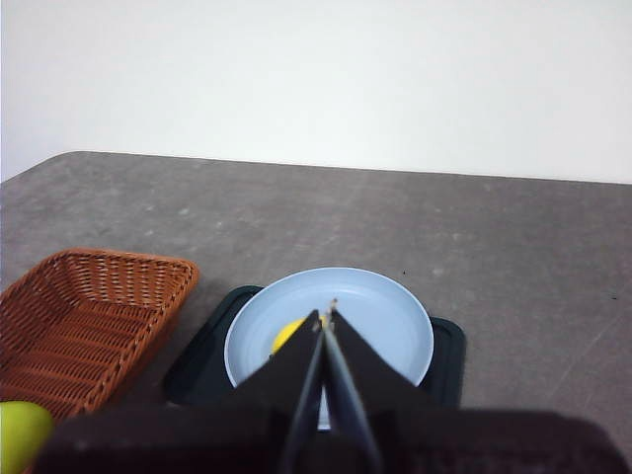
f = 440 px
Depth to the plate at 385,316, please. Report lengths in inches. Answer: around 18.4 in
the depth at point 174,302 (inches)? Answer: around 17.2 in
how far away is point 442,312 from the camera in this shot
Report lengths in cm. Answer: around 49.0 cm
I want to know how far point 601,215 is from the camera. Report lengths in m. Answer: around 0.625 m
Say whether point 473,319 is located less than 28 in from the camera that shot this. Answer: yes
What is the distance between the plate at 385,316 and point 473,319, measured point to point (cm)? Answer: around 9.6 cm
